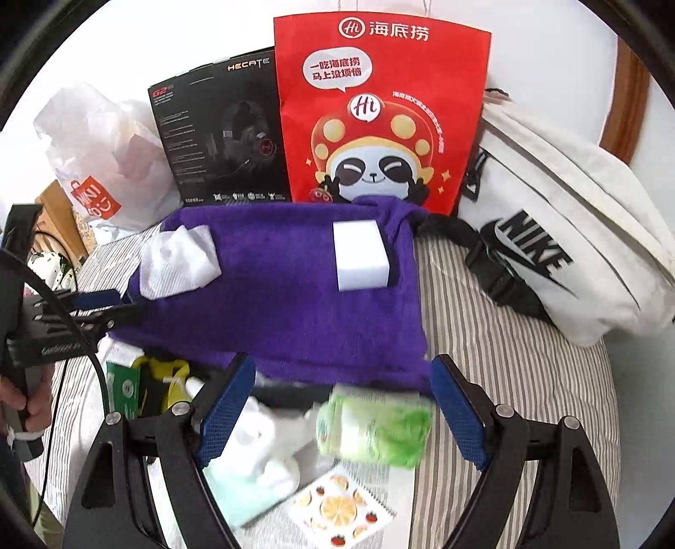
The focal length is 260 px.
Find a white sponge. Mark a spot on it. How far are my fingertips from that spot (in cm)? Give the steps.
Where the fingertips would meet: at (345, 358), depth ≈ 12.9 cm
White sponge: at (362, 260), depth ≈ 24.9 cm
Ahead = object depth − fingertip depth = 24.9 − 12.9 = 12.0 cm
Right of the fingertips ≈ 1.7 cm
Down from the fingertips ≈ -6.2 cm
Straight-line distance = √(ahead² + right² + down²) = √(12.0² + 1.7² + (-6.2)²) = 13.6 cm
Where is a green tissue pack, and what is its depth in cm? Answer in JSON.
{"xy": [359, 425], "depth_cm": 15.6}
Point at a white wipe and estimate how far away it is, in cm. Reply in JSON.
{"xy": [179, 260], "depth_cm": 26.9}
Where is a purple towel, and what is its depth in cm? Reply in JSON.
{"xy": [275, 303], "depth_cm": 25.9}
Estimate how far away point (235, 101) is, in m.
0.241
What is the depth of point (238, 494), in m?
0.135
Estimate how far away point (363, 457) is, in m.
0.150
